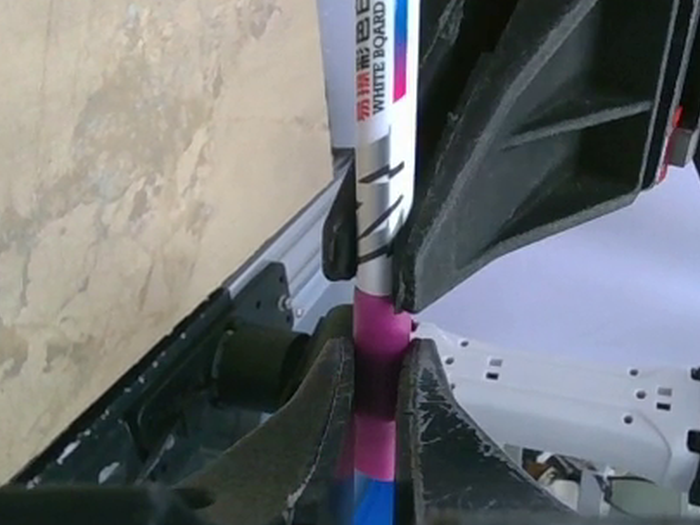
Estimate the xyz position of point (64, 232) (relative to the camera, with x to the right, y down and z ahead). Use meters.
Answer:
(-0.155, -0.017, 0.425)

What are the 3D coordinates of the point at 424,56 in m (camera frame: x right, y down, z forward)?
(0.015, -0.040, 0.143)

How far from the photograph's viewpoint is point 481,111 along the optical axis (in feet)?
0.437

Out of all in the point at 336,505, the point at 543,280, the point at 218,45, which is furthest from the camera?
the point at 543,280

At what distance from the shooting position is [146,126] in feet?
1.552

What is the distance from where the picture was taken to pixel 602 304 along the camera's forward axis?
2.525 ft

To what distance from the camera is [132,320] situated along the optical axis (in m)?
0.487

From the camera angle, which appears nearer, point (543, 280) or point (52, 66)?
point (52, 66)

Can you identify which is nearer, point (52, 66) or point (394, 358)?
point (394, 358)

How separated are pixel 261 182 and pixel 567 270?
34.0 cm

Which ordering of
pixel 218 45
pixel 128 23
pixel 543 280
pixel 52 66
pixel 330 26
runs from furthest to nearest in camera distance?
pixel 543 280
pixel 330 26
pixel 218 45
pixel 128 23
pixel 52 66

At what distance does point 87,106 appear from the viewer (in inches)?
16.77

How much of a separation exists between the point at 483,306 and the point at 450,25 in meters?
0.704

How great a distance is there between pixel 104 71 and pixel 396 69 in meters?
0.359

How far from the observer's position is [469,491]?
0.078 meters

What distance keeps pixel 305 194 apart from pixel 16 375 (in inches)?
13.08

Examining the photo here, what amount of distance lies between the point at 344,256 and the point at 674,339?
2.380 feet

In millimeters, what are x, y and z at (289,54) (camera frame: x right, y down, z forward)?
(-49, -175, 626)

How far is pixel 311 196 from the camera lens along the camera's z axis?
0.702m

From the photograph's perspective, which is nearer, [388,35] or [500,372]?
[388,35]

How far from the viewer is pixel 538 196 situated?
164 mm

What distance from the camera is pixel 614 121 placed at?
0.547ft

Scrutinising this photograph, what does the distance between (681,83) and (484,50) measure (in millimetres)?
59
